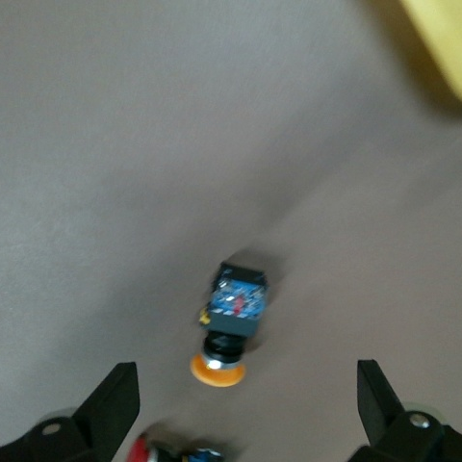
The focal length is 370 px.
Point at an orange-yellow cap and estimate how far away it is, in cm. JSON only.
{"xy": [216, 377], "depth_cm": 25.7}
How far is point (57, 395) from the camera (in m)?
0.29
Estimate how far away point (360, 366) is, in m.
0.14
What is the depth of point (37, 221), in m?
0.24
